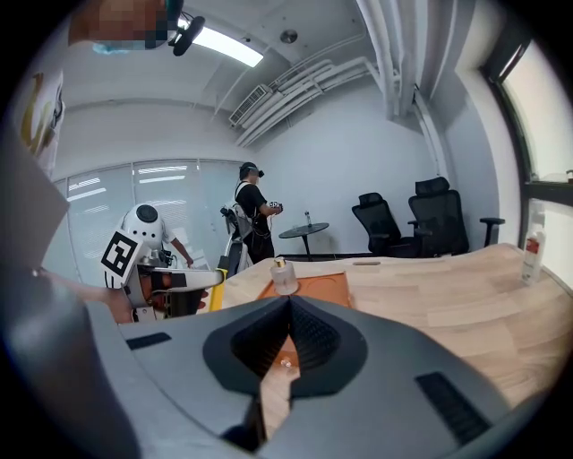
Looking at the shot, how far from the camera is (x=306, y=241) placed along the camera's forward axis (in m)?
2.01

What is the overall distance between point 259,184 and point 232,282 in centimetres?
257.4

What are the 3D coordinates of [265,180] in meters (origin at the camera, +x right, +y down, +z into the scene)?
(-0.512, -1.035, 2.741)

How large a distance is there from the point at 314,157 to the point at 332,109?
2.745ft

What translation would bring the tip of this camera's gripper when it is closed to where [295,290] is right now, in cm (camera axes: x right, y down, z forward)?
(2.5, 11.8, 25.6)

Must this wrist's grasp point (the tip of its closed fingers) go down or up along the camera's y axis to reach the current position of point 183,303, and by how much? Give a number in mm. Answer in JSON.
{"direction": "down", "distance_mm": 61}

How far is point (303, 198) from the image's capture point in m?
2.35

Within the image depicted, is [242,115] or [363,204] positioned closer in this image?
[363,204]

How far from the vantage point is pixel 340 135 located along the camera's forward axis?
67.66 inches

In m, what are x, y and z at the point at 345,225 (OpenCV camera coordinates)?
(0.878, -0.063, 2.043)

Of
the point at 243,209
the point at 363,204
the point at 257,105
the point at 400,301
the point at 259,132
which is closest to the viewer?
the point at 400,301

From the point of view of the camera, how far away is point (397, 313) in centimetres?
24.0

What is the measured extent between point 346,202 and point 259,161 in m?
2.03

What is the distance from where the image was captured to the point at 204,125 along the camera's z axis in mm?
1896

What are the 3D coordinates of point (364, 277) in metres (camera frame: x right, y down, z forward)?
(0.268, 0.171, 0.431)

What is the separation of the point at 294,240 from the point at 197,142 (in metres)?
2.58

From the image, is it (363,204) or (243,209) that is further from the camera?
(363,204)

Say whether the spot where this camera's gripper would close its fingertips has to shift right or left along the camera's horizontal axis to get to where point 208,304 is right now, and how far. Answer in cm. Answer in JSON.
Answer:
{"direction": "left", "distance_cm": 34.3}

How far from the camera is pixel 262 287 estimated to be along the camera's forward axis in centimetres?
56.0

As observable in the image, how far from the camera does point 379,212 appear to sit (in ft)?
4.83

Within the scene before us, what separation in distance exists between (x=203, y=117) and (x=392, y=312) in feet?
11.10

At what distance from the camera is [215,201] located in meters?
2.08

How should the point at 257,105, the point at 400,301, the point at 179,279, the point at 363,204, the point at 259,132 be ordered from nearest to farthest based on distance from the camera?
the point at 179,279 < the point at 400,301 < the point at 363,204 < the point at 257,105 < the point at 259,132

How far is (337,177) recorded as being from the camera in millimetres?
1918

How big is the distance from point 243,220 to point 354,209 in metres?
1.26

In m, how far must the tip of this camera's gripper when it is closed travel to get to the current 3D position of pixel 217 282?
0.13
